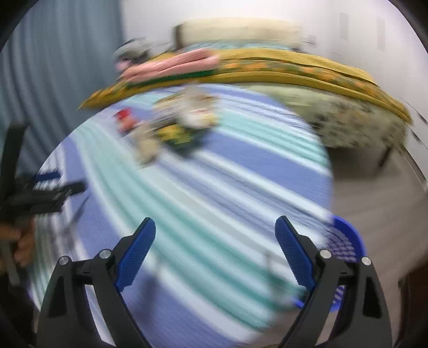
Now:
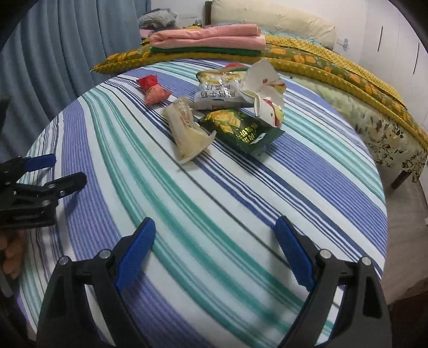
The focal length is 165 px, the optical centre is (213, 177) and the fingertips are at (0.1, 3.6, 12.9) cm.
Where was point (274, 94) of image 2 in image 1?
[204, 105]
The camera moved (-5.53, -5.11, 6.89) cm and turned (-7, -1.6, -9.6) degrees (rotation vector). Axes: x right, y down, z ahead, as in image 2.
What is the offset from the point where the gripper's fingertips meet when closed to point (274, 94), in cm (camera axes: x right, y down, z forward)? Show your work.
Match in image 1: (204, 105)
Lens distortion: too large to triangulate
Depth ≈ 17.7 cm
Right of the camera ≈ 7.5 cm
Down from the camera ≈ -10.4 cm
From the fingertips = (right, down, depth) - fingertips = (7.5, -10.4, 17.7) - (0.1, 3.6, 12.9) = (7.4, -14.0, 4.8) cm
Between the fingers? no
